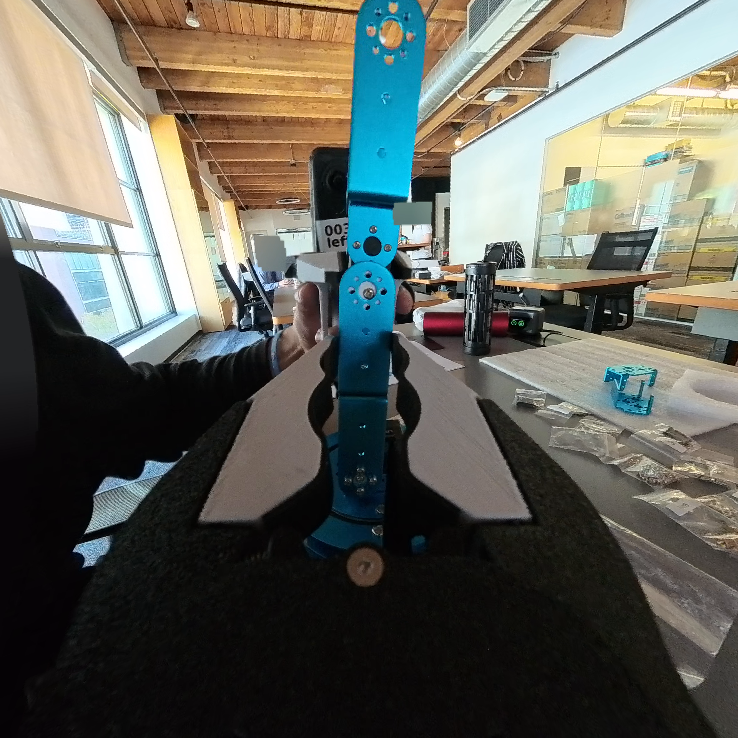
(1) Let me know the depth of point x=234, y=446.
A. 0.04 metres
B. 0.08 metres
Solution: B.
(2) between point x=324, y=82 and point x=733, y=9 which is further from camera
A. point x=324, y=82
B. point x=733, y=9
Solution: A.
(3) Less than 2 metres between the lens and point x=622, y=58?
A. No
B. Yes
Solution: A.
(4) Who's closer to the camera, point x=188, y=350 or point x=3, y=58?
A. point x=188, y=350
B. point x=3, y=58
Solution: B.
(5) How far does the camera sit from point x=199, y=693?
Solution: 0.04 metres
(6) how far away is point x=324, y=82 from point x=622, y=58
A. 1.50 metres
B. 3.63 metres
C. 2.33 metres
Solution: B.
